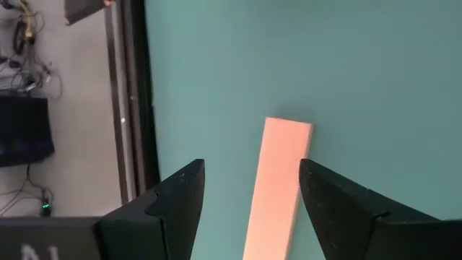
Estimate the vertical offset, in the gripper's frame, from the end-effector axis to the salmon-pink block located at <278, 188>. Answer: 3.0 cm down
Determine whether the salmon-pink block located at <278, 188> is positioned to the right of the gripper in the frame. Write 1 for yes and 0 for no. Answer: 1
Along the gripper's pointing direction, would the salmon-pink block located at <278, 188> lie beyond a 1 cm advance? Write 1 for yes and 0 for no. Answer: 1
